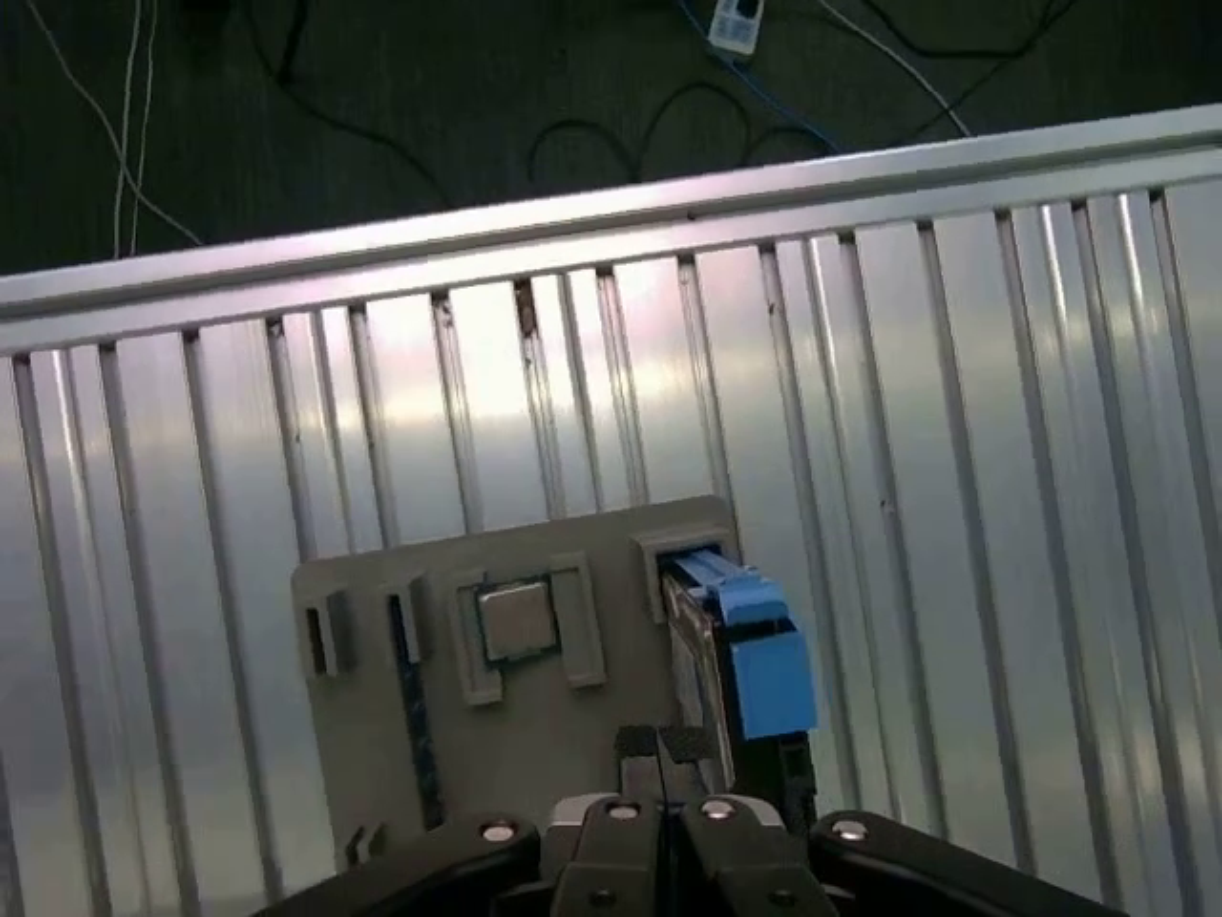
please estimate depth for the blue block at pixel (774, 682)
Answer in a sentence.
I'd say 20.3 centimetres.

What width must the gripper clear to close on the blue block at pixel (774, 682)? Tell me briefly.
roughly 2.0 centimetres

